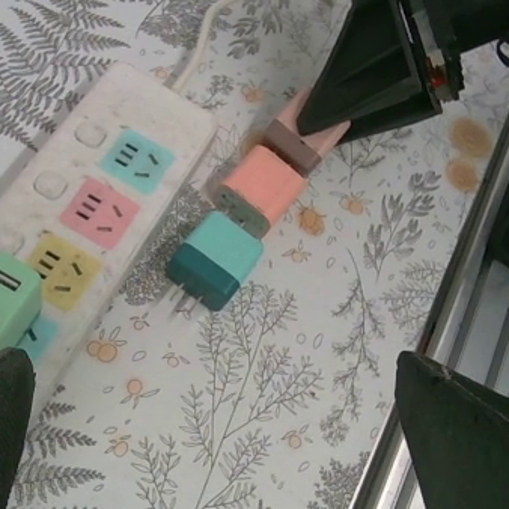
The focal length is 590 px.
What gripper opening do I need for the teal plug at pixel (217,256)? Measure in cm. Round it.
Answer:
Approximately 4 cm.
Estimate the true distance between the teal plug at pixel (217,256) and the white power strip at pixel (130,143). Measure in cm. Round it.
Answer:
Approximately 8 cm.
